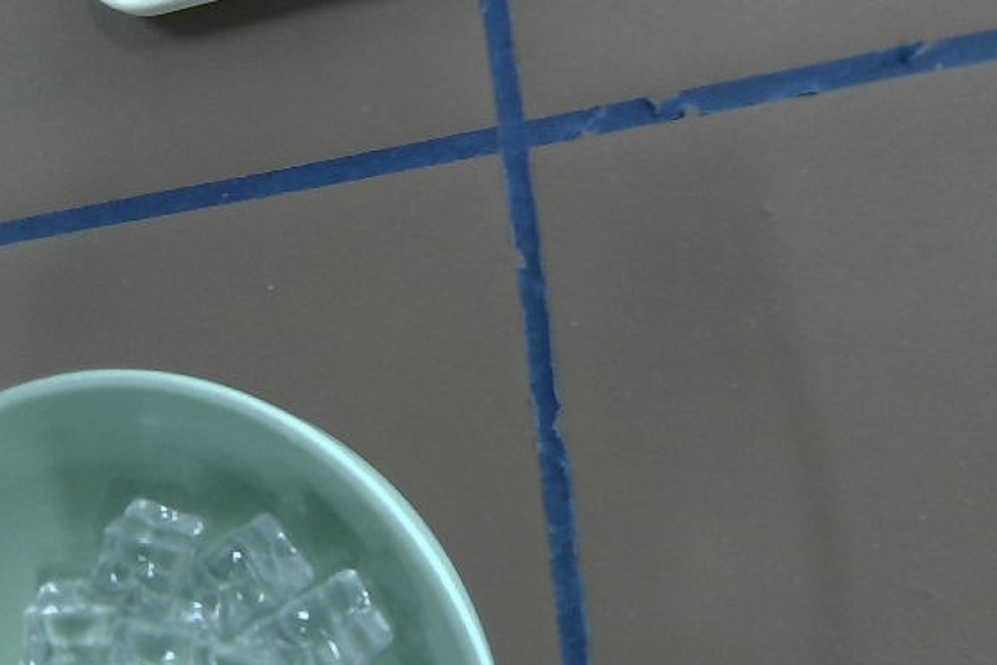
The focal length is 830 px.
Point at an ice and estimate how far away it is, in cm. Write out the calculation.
Position in the image: (70, 622)
Opposite edges: (26, 631), (112, 637)
Size in pixels = sqrt((112 - 26)^2 + (637 - 631)^2) = 86 px
Actual size: about 2.1 cm
Distance = focal length * actual size / size in pixels = 830 * 2.1 / 86 = 20.3 cm
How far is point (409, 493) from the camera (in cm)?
29.8
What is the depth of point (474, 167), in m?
0.304
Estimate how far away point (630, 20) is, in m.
0.295
